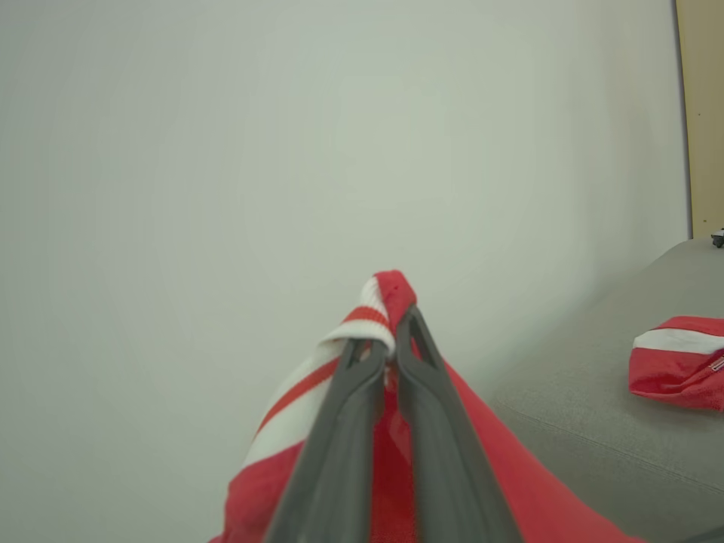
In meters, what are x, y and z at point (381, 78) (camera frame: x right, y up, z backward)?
(0.040, 0.395, -0.758)

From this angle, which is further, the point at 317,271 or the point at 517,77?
the point at 517,77

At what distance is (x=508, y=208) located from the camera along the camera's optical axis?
964mm

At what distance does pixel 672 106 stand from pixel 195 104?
1.81 m

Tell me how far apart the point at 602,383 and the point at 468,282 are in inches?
15.69

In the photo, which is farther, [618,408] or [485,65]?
[485,65]

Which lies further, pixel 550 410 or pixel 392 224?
pixel 392 224

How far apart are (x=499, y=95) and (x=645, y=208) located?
90.2cm

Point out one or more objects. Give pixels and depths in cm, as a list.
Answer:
- grey seat (592, 407): 55.1 cm

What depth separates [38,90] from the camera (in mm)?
538

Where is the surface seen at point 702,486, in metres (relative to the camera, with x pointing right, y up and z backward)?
(0.417, -0.265, -0.383)

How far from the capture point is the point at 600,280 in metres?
1.19

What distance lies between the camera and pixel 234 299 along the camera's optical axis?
2.235 feet

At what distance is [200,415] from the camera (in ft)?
2.18

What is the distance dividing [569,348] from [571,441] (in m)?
0.24

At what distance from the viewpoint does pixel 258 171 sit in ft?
2.23

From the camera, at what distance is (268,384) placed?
71.6 centimetres

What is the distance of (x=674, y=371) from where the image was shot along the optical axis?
46.0cm
